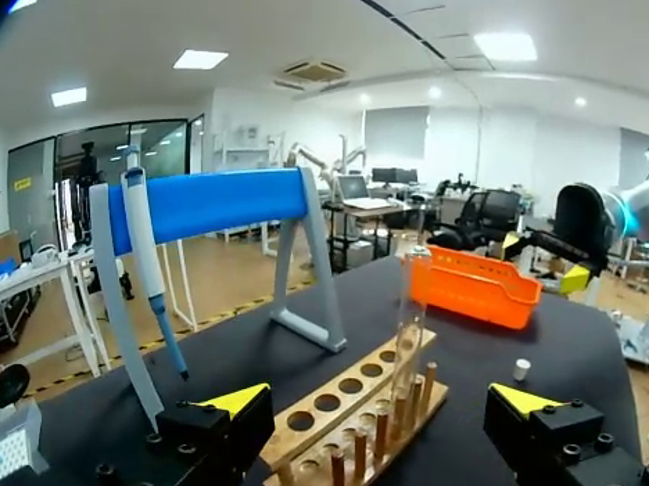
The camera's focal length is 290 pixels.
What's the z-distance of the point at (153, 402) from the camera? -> approx. 0.23 m
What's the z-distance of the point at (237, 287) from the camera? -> approx. 2.72 m
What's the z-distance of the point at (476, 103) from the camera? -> approx. 4.29 m
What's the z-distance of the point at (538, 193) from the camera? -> approx. 3.92 m
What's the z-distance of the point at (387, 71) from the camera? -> approx. 3.73 m
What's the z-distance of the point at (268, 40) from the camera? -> approx. 2.76 m
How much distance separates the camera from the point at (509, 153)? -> approx. 4.16 m
